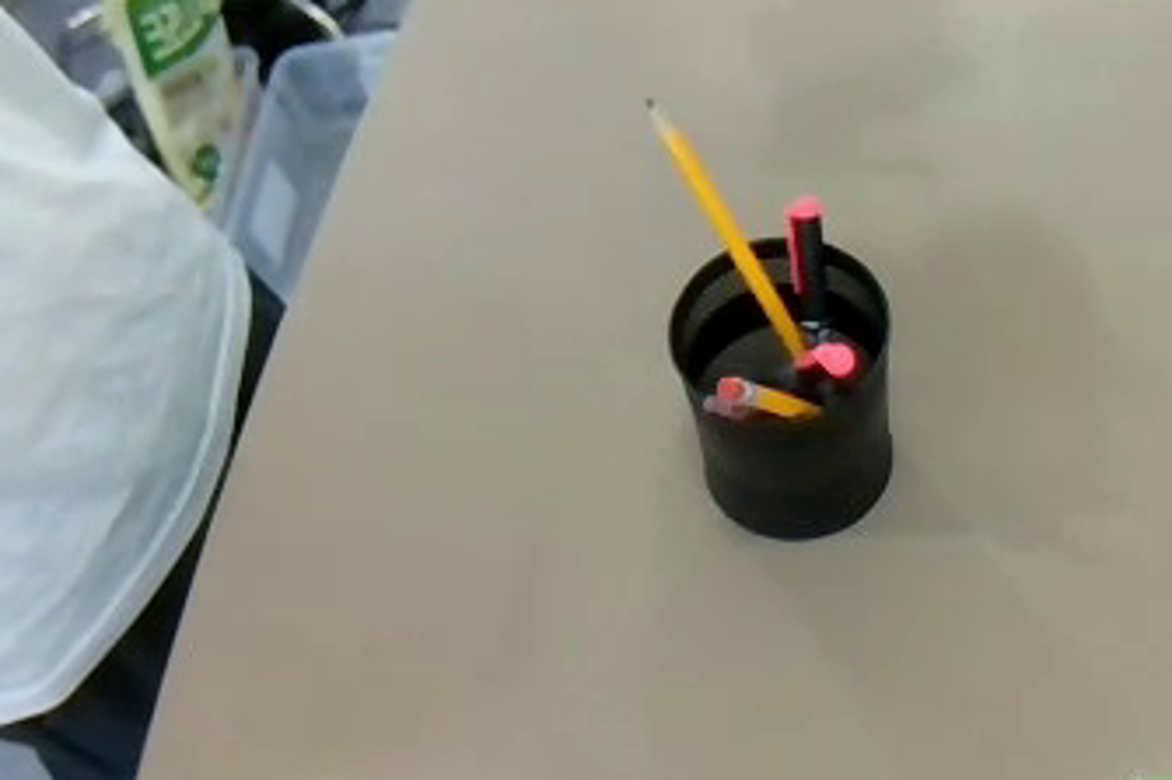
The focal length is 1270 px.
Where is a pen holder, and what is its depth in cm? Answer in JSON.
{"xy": [806, 477], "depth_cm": 49.0}
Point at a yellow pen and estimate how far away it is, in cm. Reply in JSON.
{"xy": [774, 313], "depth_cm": 45.1}
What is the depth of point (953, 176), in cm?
61.7
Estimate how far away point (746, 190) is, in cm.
62.4
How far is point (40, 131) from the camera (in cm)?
58.0
